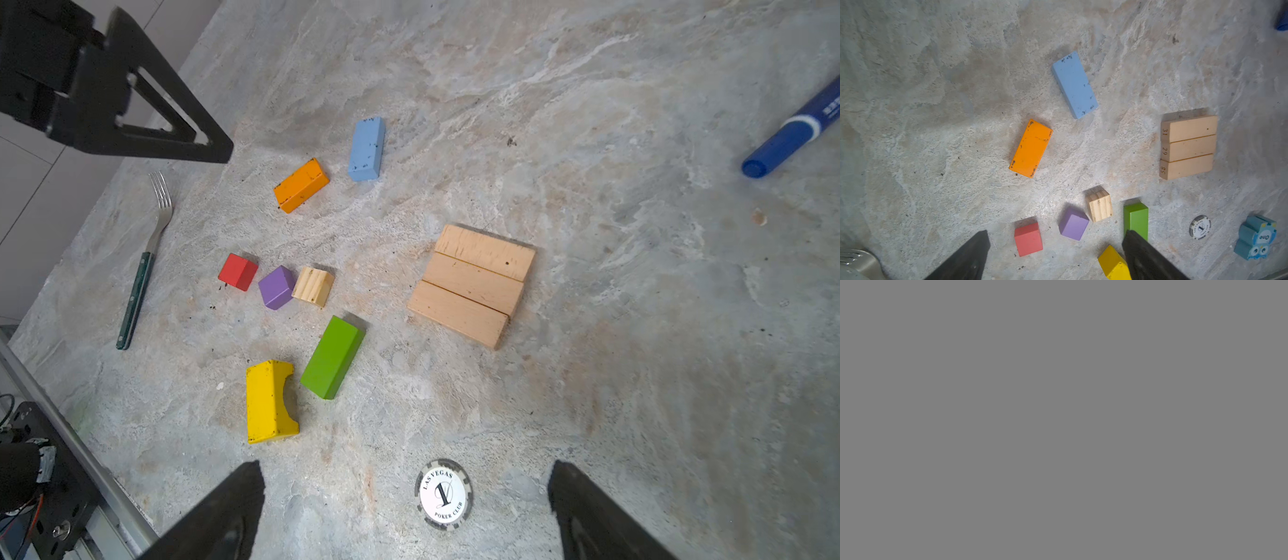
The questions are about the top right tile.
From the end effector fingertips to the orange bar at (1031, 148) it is 9.9 centimeters.
